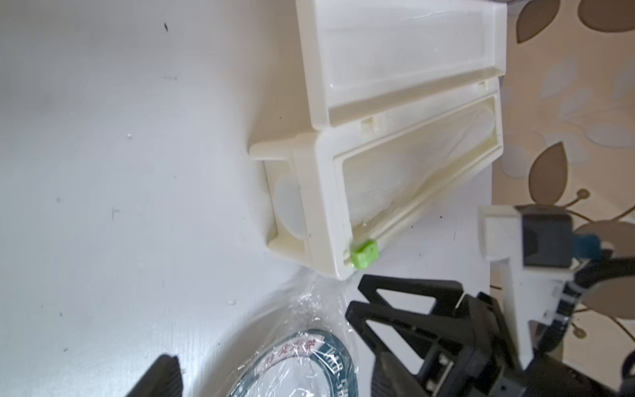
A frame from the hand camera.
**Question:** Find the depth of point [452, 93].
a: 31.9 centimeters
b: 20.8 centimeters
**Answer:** a

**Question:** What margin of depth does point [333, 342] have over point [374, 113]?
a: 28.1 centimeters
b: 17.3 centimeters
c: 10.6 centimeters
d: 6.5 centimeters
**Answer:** c

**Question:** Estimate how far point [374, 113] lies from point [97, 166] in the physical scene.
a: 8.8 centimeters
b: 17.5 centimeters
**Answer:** b

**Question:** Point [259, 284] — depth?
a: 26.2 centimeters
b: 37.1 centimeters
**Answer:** a

